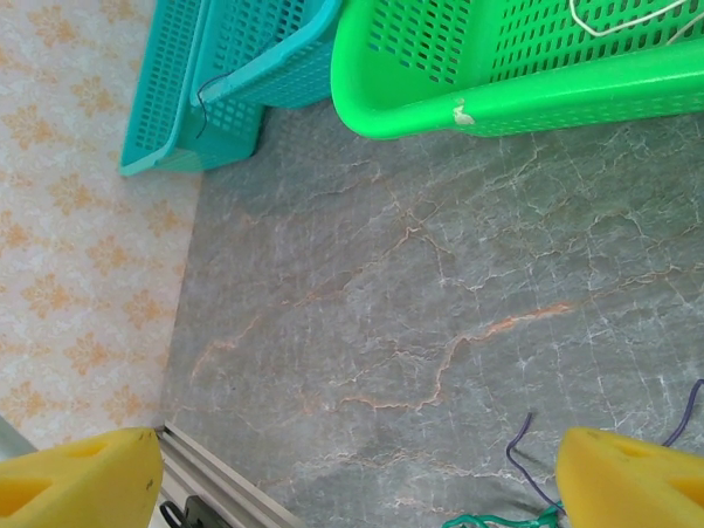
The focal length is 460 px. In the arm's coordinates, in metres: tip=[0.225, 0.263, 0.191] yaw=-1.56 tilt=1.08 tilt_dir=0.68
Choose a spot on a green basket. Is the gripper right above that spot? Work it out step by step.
Green basket: pixel (483, 67)
Spot straight below the gripper: (657, 434)
Gap right in the image ≈ -0.056 m
Gap up in the image ≈ 0.235 m
Image right, in the arm's axes = (cos(yaw), sin(yaw)) = (cos(-1.56), sin(-1.56)) = (0.011, -1.000)
Image up, in the arm's axes = (-sin(yaw), cos(yaw)) = (1.000, 0.011)
Move = gap right × image right + gap up × image up = -0.056 × (0.011, -1.000) + 0.235 × (1.000, 0.011) = (0.234, 0.059) m
Goal = tip + move = (0.225, 0.263) + (0.234, 0.059) = (0.459, 0.322) m
Length of the move = √(0.234² + 0.059²) = 0.241 m
Lined up (within 0.02 m)? 0.241 ≥ 0.02, so no
